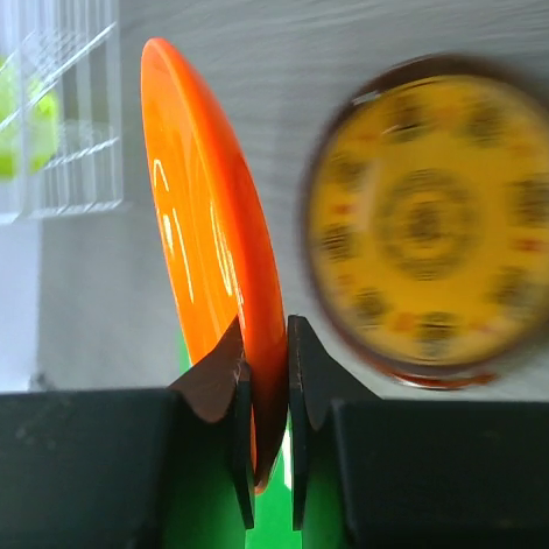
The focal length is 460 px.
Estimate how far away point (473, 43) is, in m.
0.215
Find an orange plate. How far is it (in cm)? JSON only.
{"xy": [192, 216], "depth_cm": 19.4}
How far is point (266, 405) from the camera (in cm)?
9.8
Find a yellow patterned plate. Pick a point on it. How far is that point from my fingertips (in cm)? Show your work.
Where the fingertips would meet: at (275, 324), depth ≈ 14.9 cm
Yellow patterned plate: at (449, 213), depth ≈ 21.4 cm
Forward = object depth - fingertip depth = 21.4 - 14.9 = 6.5 cm
Right of the fingertips ≈ 8.0 cm
Down from the fingertips ≈ -4.4 cm
Total distance = sqrt(forward^2 + right^2 + down^2) = sqrt(6.5^2 + 8.0^2 + (-4.4)^2) = 11.2 cm
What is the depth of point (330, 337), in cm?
28.9
